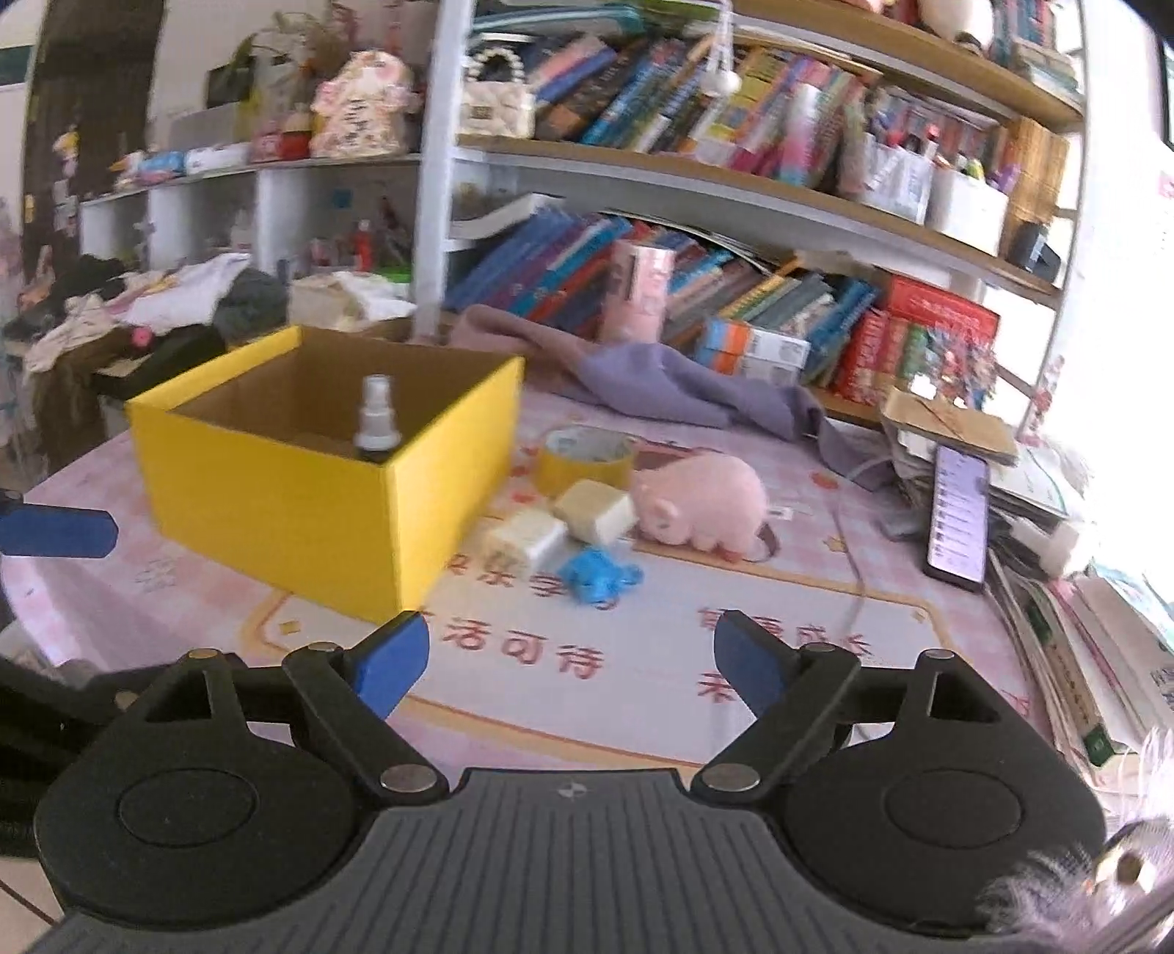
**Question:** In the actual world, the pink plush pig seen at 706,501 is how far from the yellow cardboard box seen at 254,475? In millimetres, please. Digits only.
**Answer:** 313

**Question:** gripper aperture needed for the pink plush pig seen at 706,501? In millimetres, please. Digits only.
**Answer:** 73

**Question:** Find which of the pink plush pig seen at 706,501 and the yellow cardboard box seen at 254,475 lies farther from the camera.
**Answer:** pink plush pig

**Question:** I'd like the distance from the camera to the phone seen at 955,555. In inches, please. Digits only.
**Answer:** 17.2

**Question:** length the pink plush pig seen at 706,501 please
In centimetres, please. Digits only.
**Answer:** 11.0

